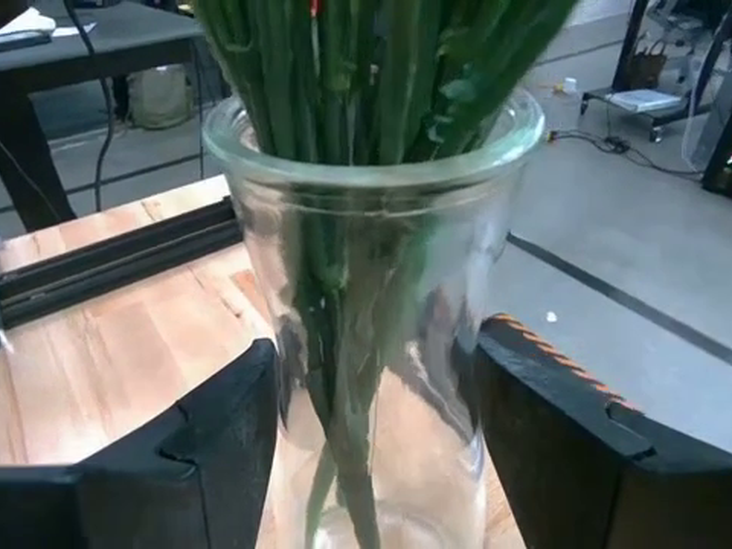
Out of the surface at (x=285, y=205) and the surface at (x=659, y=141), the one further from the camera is the surface at (x=659, y=141).
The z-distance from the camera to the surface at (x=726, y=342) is 1.63 m.
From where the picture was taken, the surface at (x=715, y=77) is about 2.78 m away.
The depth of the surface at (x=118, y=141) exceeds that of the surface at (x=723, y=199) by 0.65 m.
